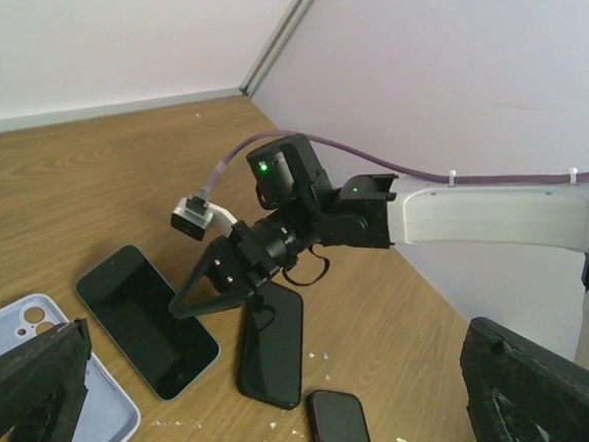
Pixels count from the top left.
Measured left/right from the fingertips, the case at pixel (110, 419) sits 134 millimeters to the left.
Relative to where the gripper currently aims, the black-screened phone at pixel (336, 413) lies 73 millimeters to the right and 331 millimeters down.
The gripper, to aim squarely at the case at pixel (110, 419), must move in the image down.
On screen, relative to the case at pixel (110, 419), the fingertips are higher.
